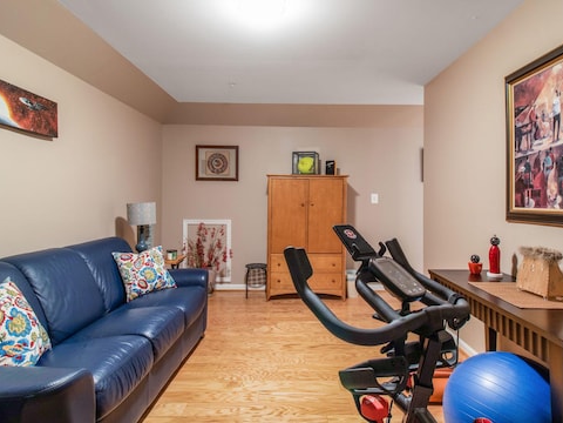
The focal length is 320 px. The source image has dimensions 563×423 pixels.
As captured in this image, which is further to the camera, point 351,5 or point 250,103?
point 250,103

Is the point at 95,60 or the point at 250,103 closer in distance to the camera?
the point at 95,60

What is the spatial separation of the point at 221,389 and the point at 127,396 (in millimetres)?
692

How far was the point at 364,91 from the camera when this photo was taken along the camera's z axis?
11.3ft

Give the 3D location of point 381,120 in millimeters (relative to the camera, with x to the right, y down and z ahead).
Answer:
(1396, -1259, 4289)

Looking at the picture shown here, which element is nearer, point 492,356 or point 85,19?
point 492,356

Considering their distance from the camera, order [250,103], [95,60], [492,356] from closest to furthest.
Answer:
[492,356] < [95,60] < [250,103]

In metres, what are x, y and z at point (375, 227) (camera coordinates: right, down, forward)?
(1.37, 0.23, 4.47)

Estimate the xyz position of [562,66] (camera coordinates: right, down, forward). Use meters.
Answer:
(1.46, -0.75, 1.56)

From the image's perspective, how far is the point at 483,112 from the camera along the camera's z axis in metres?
2.23

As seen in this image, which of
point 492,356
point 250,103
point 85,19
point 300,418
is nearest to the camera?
point 492,356

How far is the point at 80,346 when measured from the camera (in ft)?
5.76

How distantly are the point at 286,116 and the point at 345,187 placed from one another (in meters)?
1.26

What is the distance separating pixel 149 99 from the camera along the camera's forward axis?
12.3 feet

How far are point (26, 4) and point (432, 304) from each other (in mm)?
2701

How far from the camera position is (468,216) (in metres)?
2.44

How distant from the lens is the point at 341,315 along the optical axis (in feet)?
11.6

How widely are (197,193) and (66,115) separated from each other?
2063 millimetres

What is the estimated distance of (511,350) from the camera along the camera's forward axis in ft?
6.24

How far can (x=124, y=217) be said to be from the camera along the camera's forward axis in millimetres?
3556

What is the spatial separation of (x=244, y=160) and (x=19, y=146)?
264 cm

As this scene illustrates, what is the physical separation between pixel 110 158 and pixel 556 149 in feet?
12.0

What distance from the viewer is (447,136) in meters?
2.72
